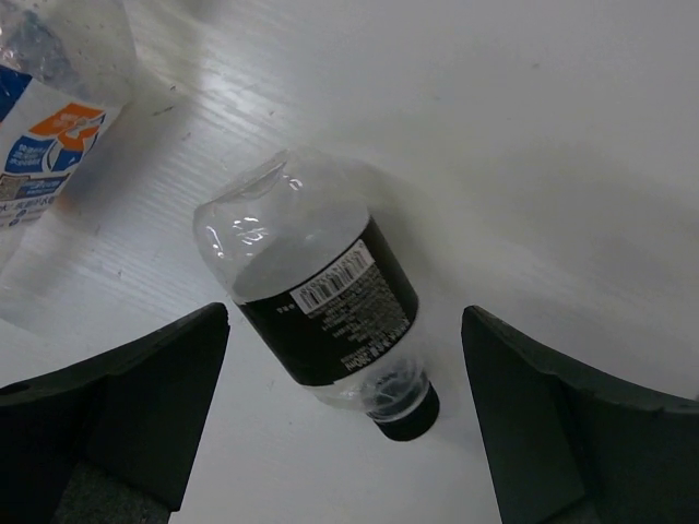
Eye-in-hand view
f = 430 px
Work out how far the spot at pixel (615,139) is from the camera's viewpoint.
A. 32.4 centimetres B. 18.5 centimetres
B. 18.5 centimetres
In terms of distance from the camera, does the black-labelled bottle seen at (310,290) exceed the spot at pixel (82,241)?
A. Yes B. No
B. No
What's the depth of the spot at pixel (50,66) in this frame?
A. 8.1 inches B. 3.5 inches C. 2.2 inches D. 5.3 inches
D. 5.3 inches
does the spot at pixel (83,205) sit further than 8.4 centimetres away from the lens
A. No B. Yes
B. Yes
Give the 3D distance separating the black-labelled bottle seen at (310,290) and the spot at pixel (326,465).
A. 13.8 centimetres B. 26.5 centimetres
A. 13.8 centimetres
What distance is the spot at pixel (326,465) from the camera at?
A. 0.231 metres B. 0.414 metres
A. 0.231 metres
